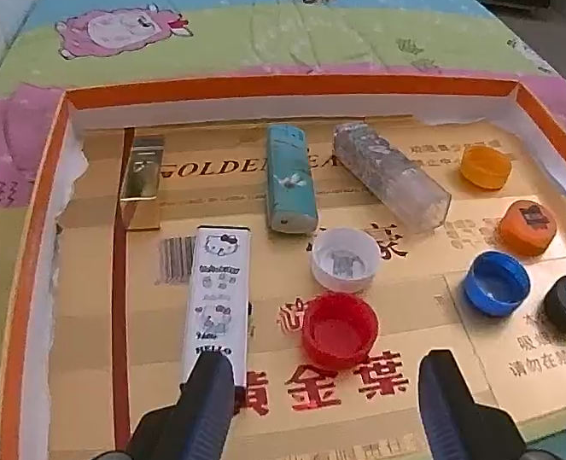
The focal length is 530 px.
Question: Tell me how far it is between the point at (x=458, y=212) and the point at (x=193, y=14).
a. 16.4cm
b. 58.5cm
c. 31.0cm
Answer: c.

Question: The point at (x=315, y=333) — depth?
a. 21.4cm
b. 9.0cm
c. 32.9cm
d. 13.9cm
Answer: a.

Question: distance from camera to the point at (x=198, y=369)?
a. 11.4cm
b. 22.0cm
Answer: a.

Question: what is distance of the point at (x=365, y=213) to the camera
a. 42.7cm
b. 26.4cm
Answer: b.

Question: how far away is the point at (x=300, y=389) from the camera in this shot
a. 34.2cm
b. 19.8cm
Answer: b.

